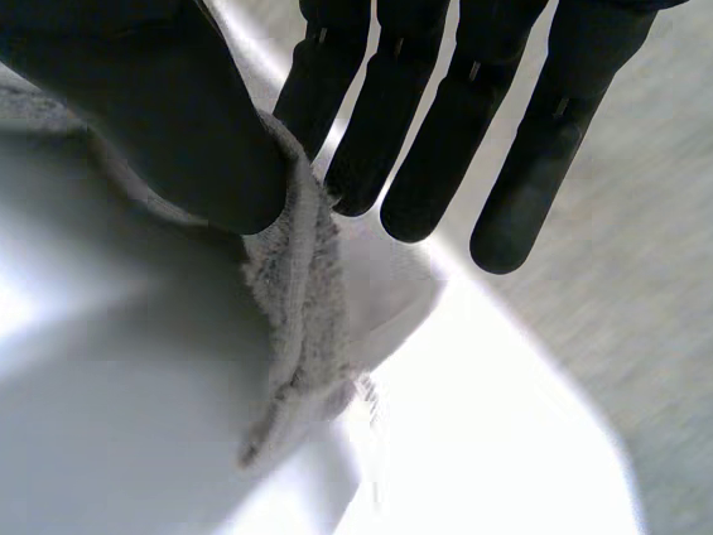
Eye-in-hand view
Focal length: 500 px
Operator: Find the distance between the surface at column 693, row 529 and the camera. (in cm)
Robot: 54.6
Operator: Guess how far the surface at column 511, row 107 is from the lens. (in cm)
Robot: 51.9
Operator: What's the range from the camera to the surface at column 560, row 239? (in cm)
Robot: 52.9
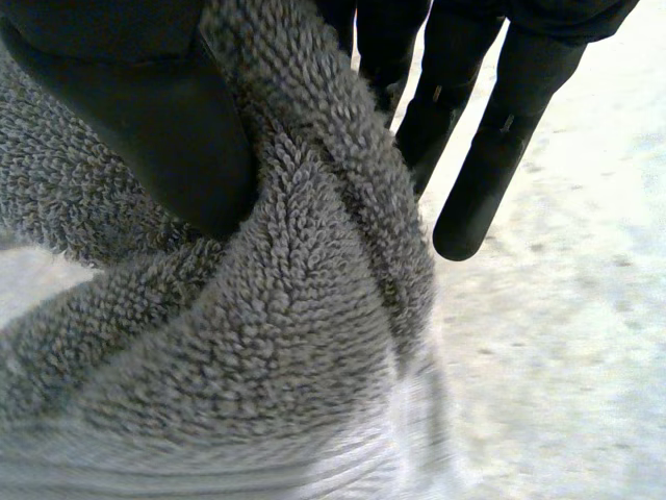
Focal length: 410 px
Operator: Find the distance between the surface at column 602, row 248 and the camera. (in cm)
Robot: 52.7
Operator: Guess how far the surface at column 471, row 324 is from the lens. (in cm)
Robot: 51.1
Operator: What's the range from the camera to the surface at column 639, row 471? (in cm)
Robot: 46.3
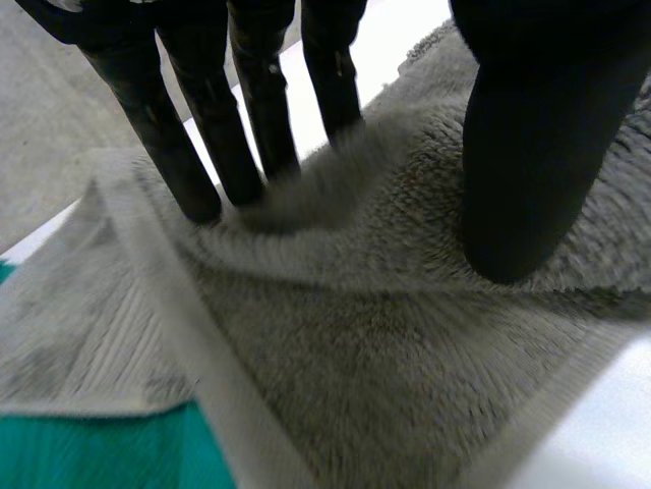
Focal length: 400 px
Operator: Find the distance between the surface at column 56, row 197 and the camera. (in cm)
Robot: 51.8
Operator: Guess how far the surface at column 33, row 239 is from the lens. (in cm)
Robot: 48.7
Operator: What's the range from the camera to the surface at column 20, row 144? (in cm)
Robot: 48.5
